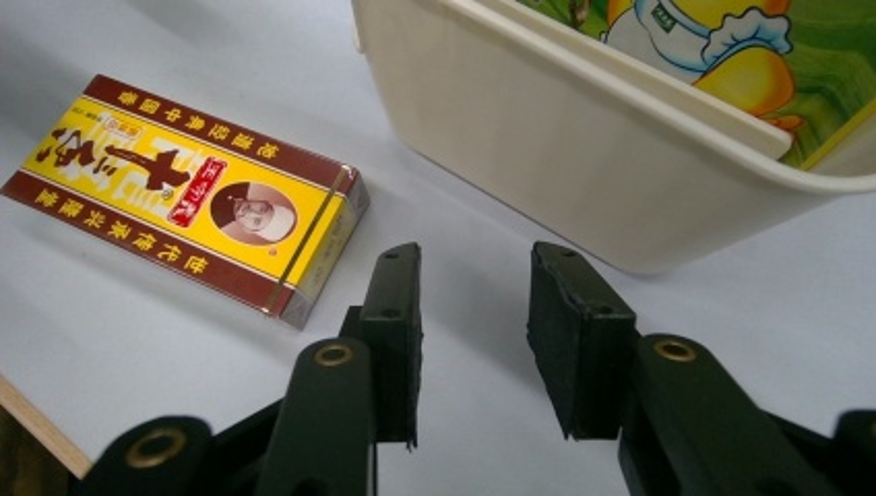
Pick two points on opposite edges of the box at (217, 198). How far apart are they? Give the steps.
True size ≈ 12.1 cm
Edges: (56, 125), (338, 253)
Apparent size = sqrt((338 - 56)^2 + (253 - 125)^2) = 310 px
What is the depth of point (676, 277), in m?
0.170
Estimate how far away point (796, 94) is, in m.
0.106
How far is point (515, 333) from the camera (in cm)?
16.3
